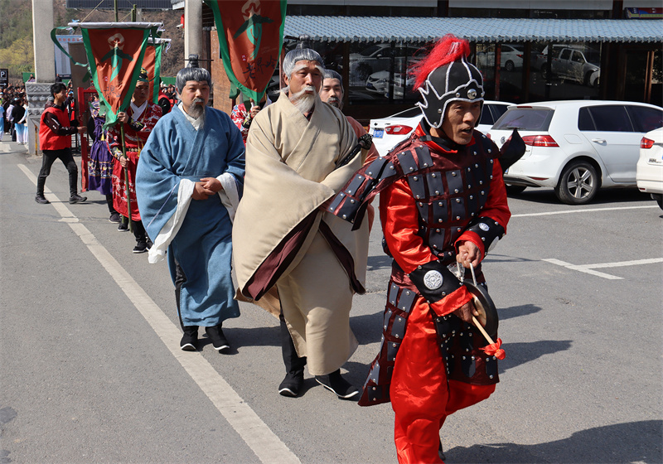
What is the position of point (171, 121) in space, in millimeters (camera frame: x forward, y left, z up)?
(5121, 1134, 783)

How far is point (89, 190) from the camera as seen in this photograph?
12.5 m

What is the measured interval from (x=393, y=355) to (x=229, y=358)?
2057mm

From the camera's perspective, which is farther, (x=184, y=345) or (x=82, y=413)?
(x=184, y=345)

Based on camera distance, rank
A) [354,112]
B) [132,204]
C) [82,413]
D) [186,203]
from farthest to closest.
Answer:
[354,112], [132,204], [186,203], [82,413]

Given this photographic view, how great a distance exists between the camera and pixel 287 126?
4.11 meters

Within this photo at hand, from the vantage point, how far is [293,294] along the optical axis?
4273 mm

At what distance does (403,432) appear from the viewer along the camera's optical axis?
3191mm

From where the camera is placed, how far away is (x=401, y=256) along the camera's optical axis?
3.13 m

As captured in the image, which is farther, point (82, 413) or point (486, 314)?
point (82, 413)

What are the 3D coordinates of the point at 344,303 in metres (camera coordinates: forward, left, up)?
(4.23, -0.08, -0.42)

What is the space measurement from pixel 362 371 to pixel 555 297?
8.11 feet

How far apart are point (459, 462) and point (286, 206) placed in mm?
1622

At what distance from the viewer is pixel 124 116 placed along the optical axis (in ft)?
26.8

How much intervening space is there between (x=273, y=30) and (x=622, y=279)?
4096mm

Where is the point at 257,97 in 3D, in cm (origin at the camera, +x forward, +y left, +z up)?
(684, 70, 127)

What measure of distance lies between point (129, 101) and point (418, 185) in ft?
19.4

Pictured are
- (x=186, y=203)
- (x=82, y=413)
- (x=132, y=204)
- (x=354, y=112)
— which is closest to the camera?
(x=82, y=413)

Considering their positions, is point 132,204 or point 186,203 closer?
point 186,203

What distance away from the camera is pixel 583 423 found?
3.93 meters

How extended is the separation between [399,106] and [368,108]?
921 millimetres

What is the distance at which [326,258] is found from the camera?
4.18 meters

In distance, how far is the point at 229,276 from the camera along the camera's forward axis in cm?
510
